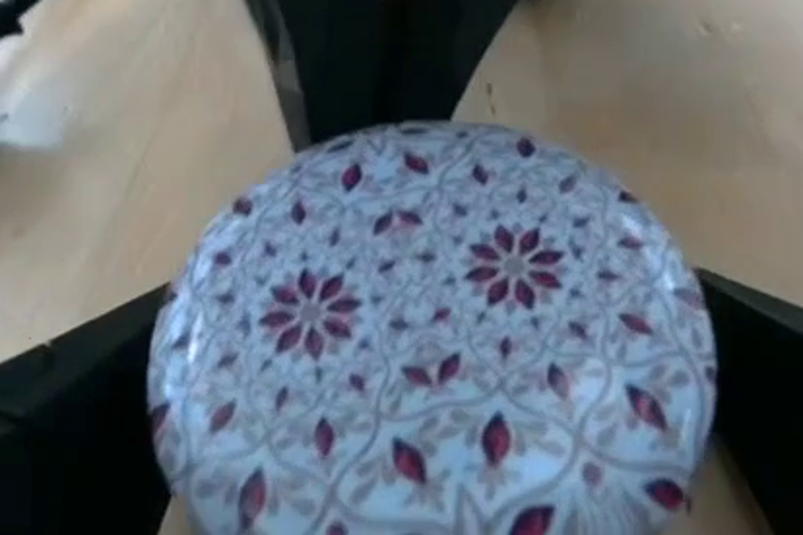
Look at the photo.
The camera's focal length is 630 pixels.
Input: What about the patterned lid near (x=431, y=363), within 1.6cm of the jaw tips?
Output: No.
